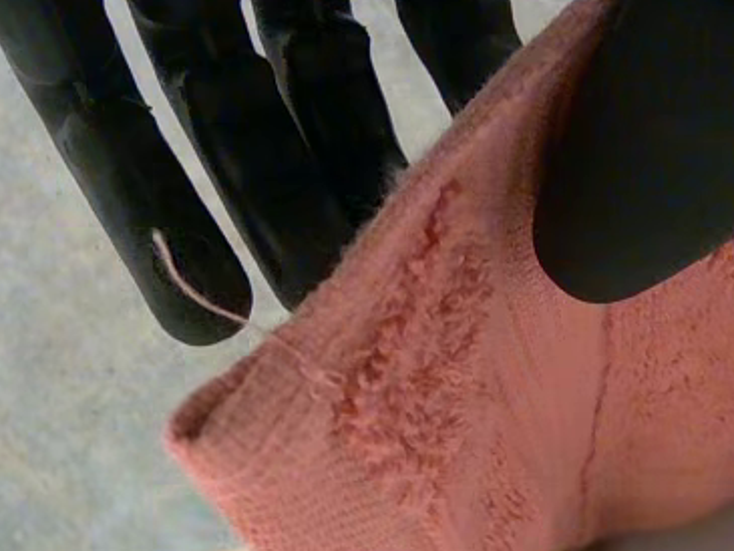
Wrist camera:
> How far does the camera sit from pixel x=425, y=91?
66.3 cm
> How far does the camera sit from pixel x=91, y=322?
62.5 cm
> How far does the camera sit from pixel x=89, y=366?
62.4 cm
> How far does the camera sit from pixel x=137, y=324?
62.9 cm
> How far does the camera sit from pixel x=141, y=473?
63.0 cm
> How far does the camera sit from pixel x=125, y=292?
62.8 cm
